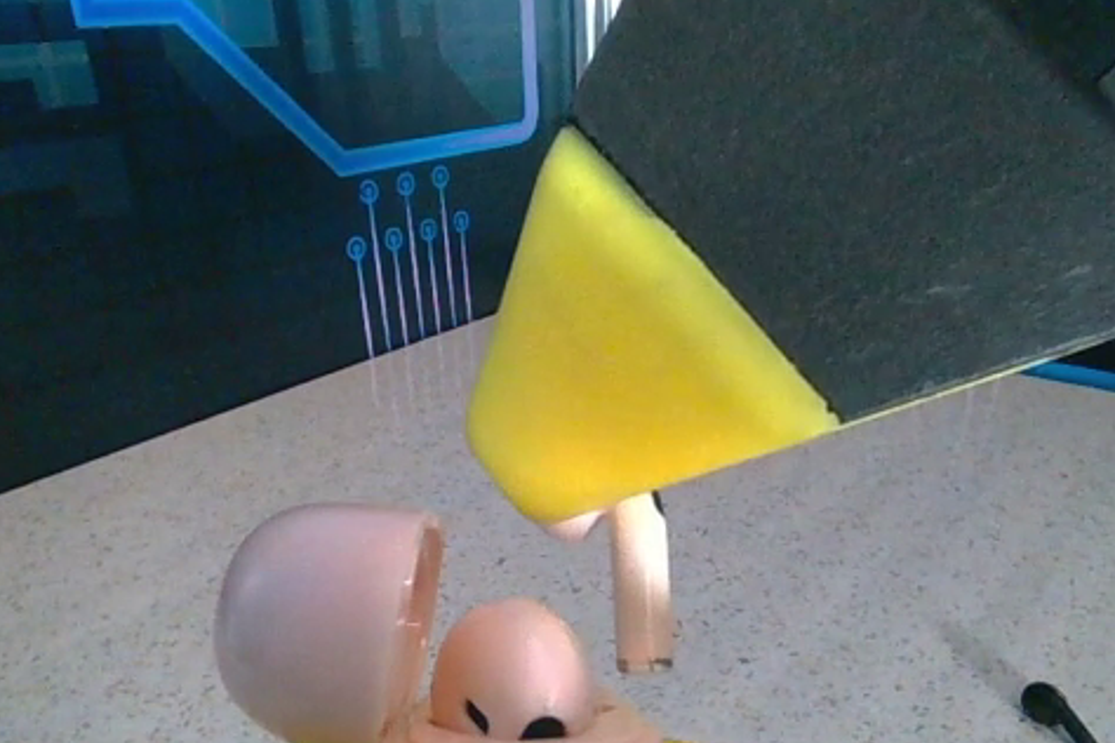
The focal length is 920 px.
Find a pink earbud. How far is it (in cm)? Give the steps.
Location: (509, 671)
Edge pixels: (436, 668), (586, 668)
Size in pixels = 586 - 436 = 150 px
Actual size ~ 1.1 cm
Depth = focal length * actual size / size in pixels = 920 * 1.1 / 150 = 6.7 cm
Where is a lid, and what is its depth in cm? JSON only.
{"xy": [330, 586], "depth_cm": 6.6}
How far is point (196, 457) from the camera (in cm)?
56.6
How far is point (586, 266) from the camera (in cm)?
8.0
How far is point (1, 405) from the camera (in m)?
0.527
